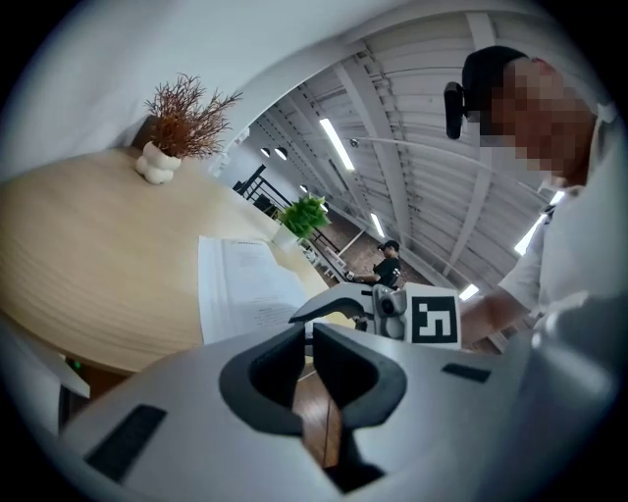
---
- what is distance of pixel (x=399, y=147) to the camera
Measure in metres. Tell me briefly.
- 2.01 m, roughly.
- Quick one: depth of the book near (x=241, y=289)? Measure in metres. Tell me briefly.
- That's 0.24 m.
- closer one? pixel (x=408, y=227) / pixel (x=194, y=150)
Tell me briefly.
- Closer: pixel (x=194, y=150)
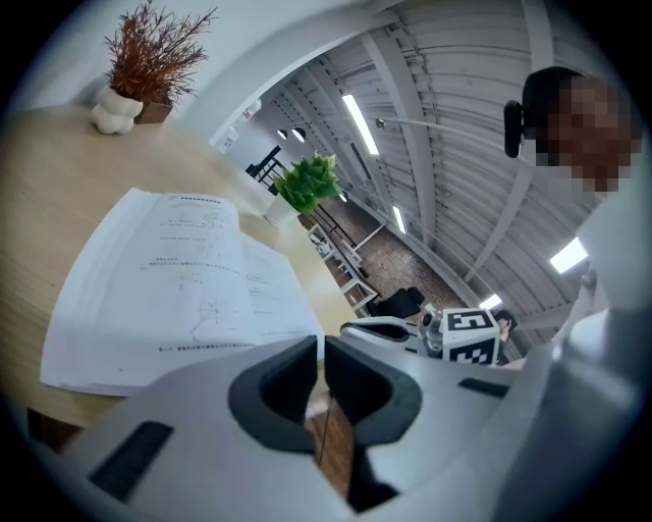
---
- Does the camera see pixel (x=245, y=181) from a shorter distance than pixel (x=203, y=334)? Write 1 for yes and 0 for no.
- 0
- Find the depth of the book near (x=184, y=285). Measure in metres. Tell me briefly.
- About 0.10 m.
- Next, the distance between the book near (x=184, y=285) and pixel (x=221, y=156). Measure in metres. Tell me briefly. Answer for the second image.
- Around 0.80 m.
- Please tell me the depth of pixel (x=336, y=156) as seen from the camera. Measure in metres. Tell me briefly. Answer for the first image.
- About 3.47 m.
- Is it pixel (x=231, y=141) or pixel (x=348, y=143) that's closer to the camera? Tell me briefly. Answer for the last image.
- Looks like pixel (x=231, y=141).
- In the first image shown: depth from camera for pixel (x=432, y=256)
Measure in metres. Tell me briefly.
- I'd say 3.46 m.
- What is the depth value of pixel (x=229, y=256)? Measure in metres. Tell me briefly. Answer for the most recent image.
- Around 0.16 m.
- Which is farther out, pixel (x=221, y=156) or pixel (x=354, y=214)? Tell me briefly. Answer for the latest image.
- I'd go with pixel (x=354, y=214).
